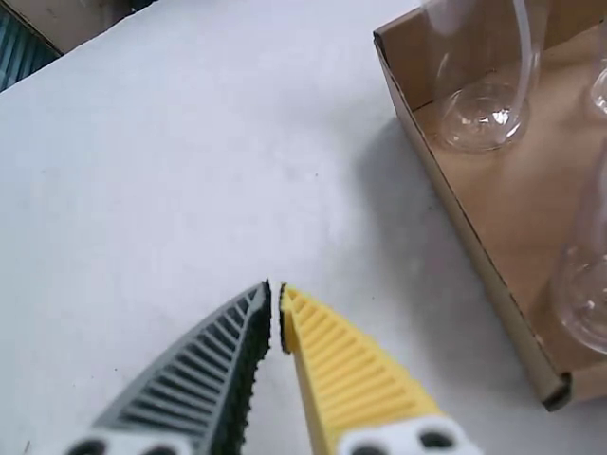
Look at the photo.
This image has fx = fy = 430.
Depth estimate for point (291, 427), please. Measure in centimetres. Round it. Point (291, 427) sits about 19 centimetres away.
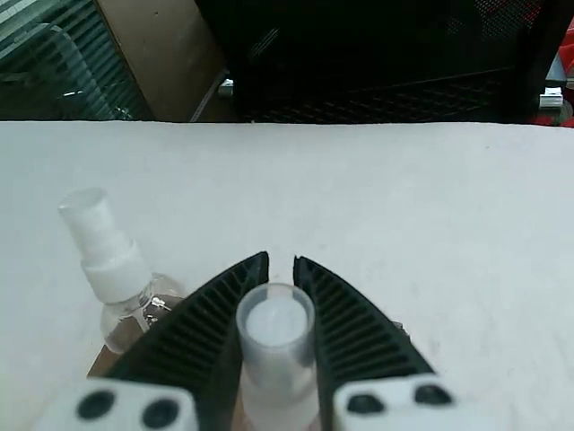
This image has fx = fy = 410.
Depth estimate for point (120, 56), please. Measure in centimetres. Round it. Point (120, 56) sits about 93 centimetres away.
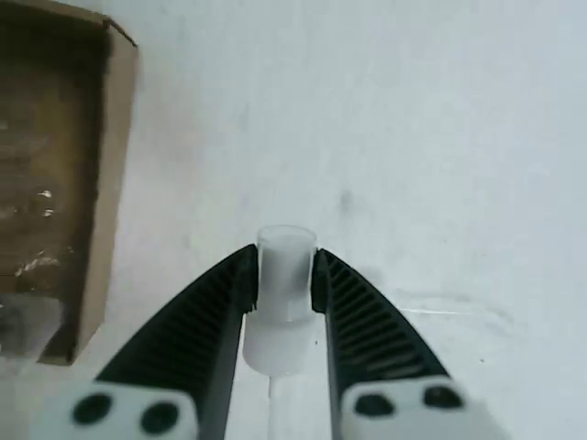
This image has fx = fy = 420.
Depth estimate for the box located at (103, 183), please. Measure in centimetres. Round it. The box located at (103, 183) sits about 19 centimetres away.
